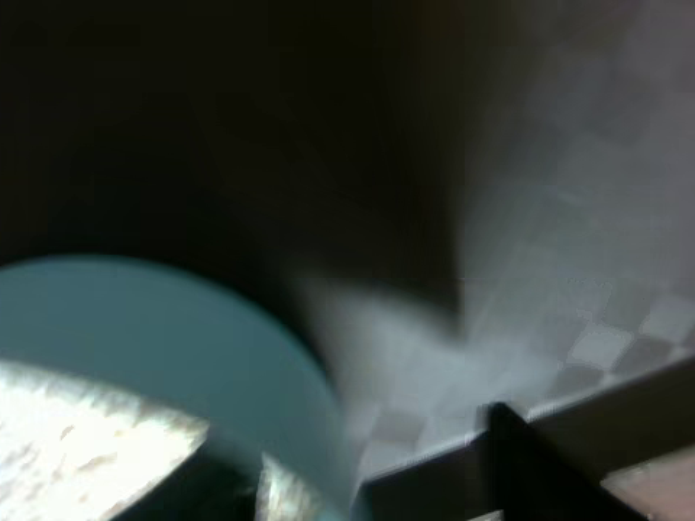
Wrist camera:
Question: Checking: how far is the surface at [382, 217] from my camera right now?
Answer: 4in

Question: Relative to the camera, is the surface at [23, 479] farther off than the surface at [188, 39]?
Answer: Yes

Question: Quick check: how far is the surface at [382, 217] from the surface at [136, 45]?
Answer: 2in

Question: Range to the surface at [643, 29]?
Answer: 3in

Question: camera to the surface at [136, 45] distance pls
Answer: 3in

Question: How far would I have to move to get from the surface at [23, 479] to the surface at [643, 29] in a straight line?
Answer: 6in

